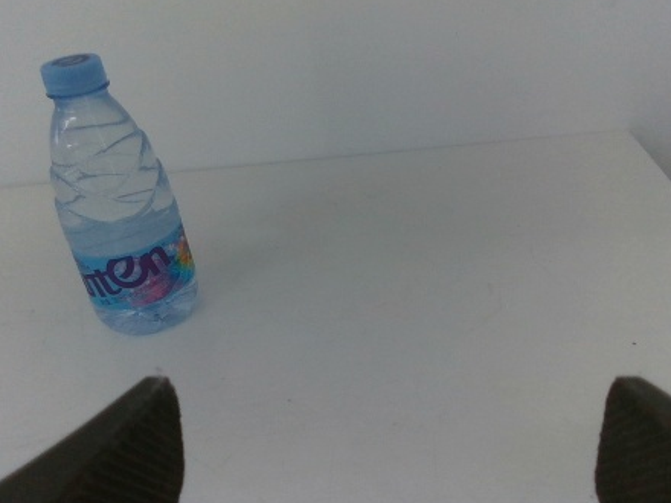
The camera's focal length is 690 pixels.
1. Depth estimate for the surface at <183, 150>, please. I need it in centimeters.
63.7 cm, roughly.
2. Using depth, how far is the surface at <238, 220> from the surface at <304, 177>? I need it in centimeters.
About 8.6 cm apart.
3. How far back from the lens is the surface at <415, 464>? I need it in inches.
Looks like 12.4 in.
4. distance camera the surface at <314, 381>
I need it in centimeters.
The surface at <314, 381> sits about 37.3 cm away.
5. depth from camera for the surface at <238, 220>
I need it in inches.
Estimated at 21.7 in.
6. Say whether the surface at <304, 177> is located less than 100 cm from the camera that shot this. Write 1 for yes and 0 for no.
1
